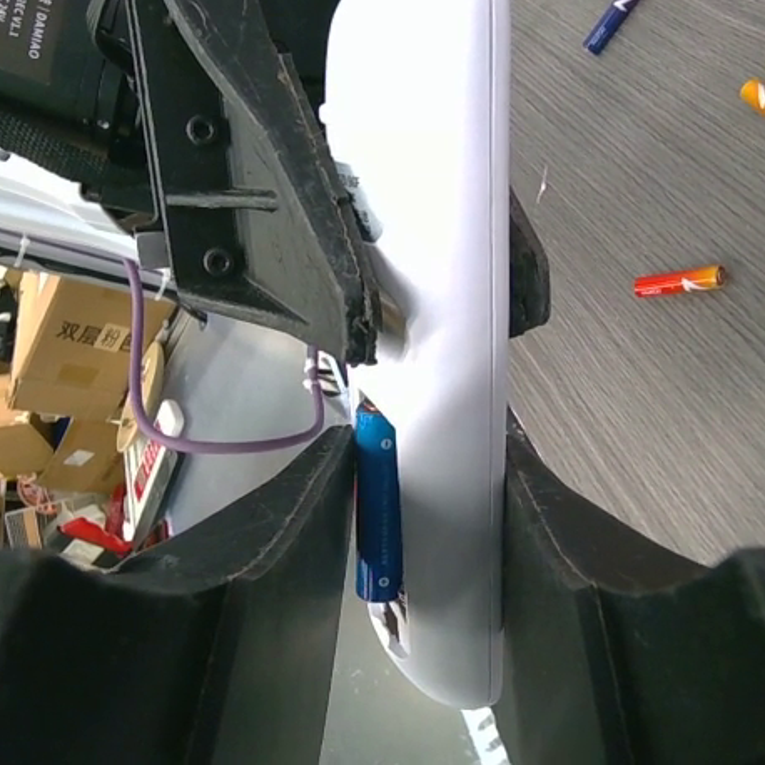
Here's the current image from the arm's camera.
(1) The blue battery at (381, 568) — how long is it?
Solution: 39 millimeters
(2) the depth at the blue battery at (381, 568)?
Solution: 128 millimeters
